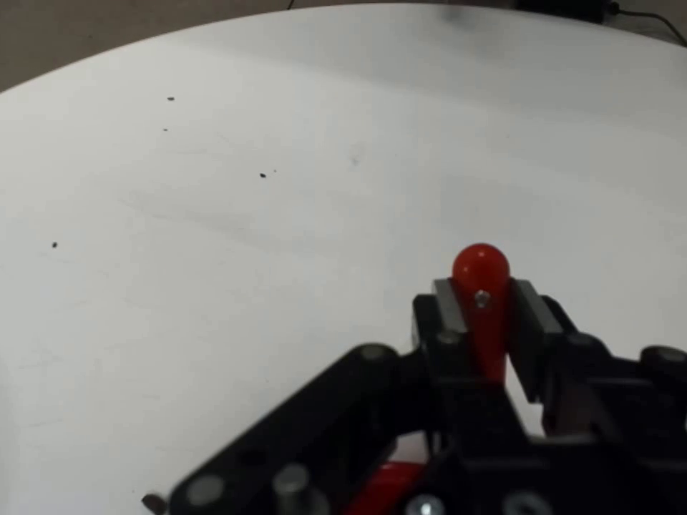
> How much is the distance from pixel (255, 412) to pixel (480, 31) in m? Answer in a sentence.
From pixel (255, 412) to pixel (480, 31) it is 0.277 metres.
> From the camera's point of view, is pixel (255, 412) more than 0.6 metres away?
no
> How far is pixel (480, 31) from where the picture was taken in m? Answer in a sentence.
The image puts pixel (480, 31) at a depth of 0.345 metres.
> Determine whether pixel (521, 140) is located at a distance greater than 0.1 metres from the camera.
yes
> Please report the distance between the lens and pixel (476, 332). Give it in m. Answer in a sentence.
In this image, the depth of pixel (476, 332) is roughly 0.161 metres.
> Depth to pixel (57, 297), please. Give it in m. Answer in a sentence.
The distance between the lens and pixel (57, 297) is 0.288 metres.
